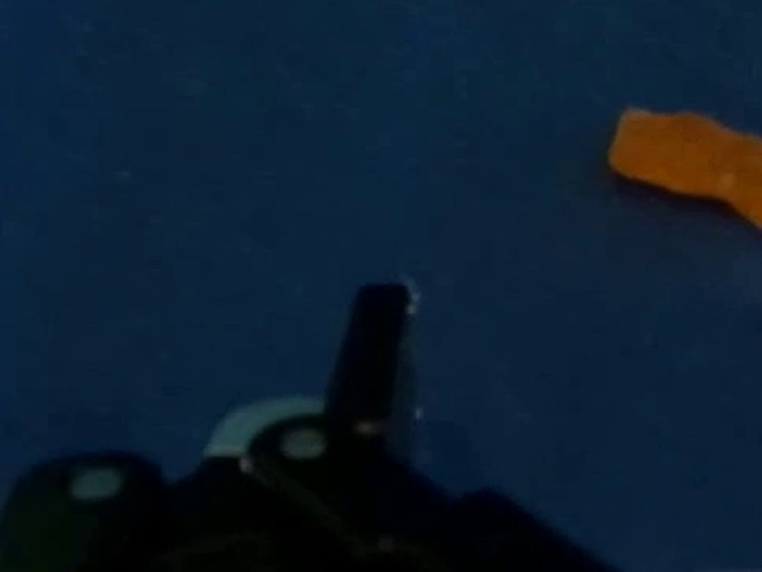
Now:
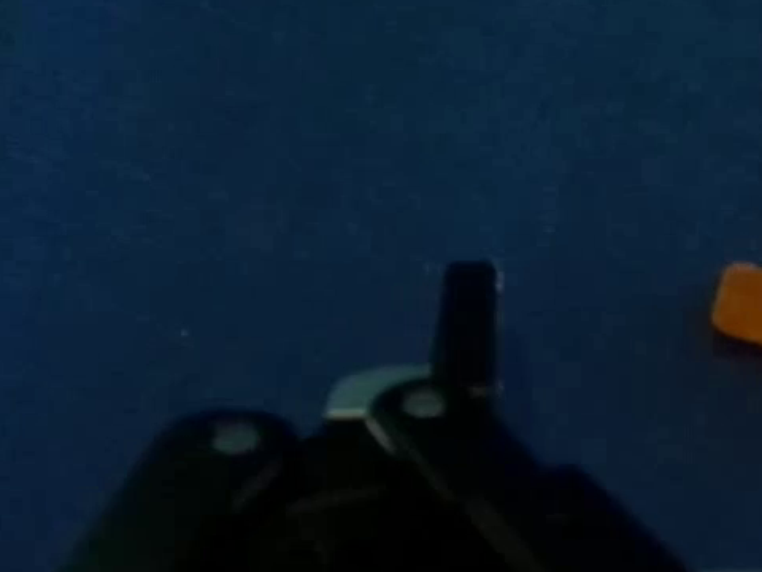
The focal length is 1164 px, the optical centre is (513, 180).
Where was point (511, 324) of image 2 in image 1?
[425, 165]
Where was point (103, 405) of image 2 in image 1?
[48, 240]
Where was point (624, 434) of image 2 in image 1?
[526, 263]
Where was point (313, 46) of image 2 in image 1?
out of view
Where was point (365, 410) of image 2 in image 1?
on the gripper
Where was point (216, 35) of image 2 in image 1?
out of view
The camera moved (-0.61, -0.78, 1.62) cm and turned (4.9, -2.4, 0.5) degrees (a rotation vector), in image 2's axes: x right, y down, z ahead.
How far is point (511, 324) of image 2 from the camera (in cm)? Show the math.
Same point in image 1: (425, 165)
Lens distortion: small
With the camera's turn undone = (425, 165) rotated by (-4.9, 2.4, -0.5) degrees = (474, 265)
Parallax in y = 265 − 324 = -59 px
Pixels from centre = 265 − 180 = 85 px
Depth = (focal length × move down − pixels from centre × move ahead) / parallax = (1164 × (-0.78) − 85 × 1.62) / (-59) = (-907.92 − 137.7) / (-59) = -1045.62 / (-59) = 17.7 cm
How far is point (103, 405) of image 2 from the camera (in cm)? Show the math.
Same point in image 1: (48, 240)
Lens distortion: small
With the camera's turn undone = (48, 240) rotated by (-4.9, 2.4, -0.5) degrees = (101, 343)
Parallax in y = 343 − 405 = -62 px
Pixels from centre = 343 − 180 = 163 px
Depth = (focal length × move down − pixels from centre × move ahead) / parallax = (1164 × (-0.78) − 163 × 1.62) / (-62) = (-907.92 − 264.06) / (-62) = -1171.98 / (-62) = 18.9 cm
